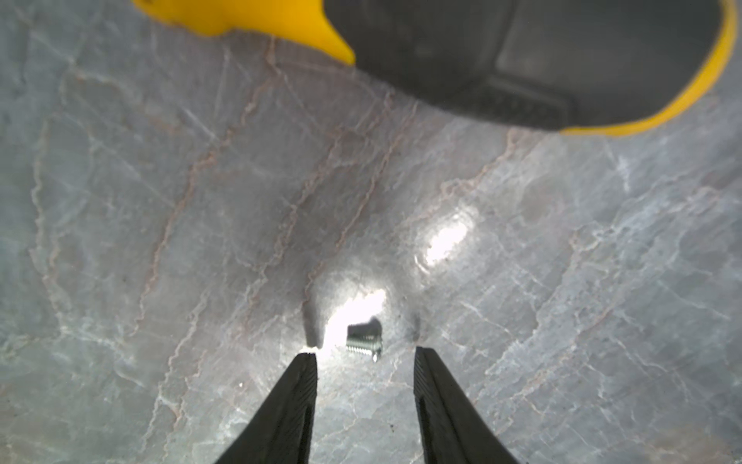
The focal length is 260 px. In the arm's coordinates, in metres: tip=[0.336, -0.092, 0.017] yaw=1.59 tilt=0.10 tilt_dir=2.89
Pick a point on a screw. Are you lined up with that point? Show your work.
Screw: pixel (359, 343)
Going straight down, the gripper lands at: (366, 349)
Offset right in the image ≈ -0.003 m
Offset up in the image ≈ 0.003 m
Image right, in the arm's axes = (cos(yaw), sin(yaw)) = (cos(1.59), sin(1.59)) = (-0.019, 1.000)
Image up, in the arm's axes = (-sin(yaw), cos(yaw)) = (-1.000, -0.019)
Move = offset right × image right + offset up × image up = -0.003 × (-0.019, 1.000) + 0.003 × (-1.000, -0.019) = (-0.003, -0.003) m
New position = tip + move = (0.336, -0.092) + (-0.003, -0.003) = (0.333, -0.095) m
Distance to move = √((-0.003)² + (-0.003)²) = 0.004 m
Lined up (within 0.02 m)? 0.004 < 0.02, so yes
